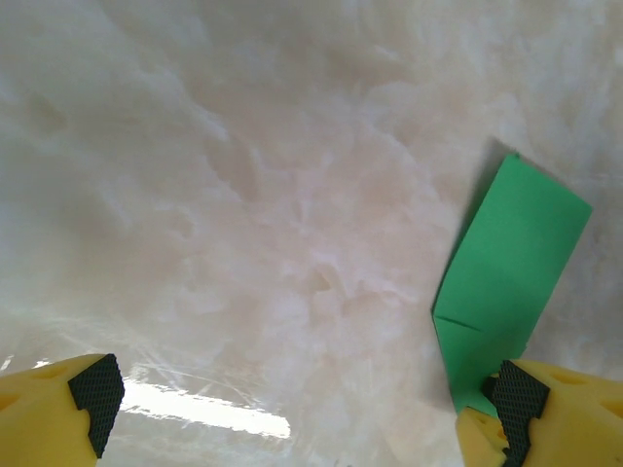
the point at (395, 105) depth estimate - 179 millimeters
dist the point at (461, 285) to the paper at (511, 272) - 43 millimeters
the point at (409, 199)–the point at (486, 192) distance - 56 millimeters
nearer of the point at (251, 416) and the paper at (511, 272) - the point at (251, 416)
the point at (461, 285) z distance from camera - 220 millimeters
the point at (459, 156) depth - 203 millimeters
